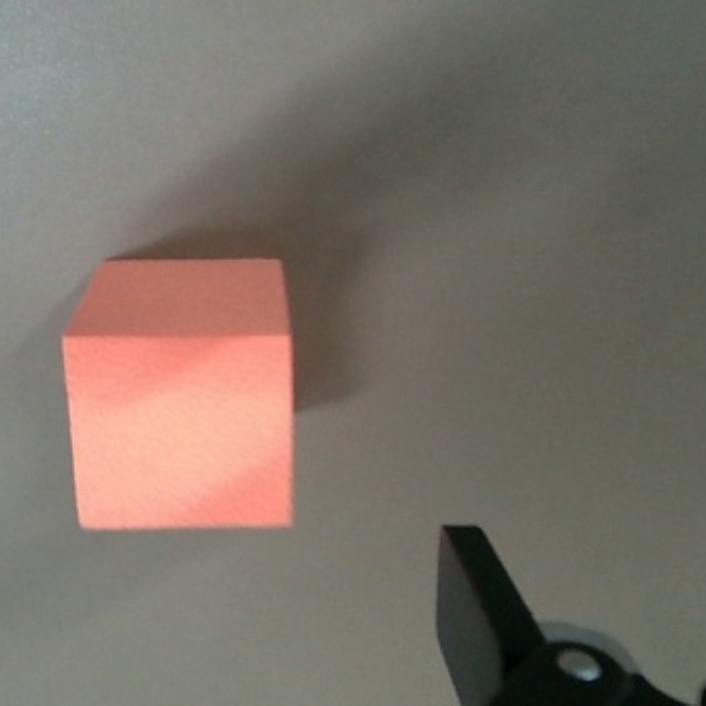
After the wrist spins the camera 360 degrees about its viewing axis, where does the orange block seen at (179, 364) appear, right or left? Return JSON.
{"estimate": "left"}
Which way, right or left, is the wrong direction to pan the camera to centre the orange block seen at (179, 364)? Return JSON.
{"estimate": "right"}
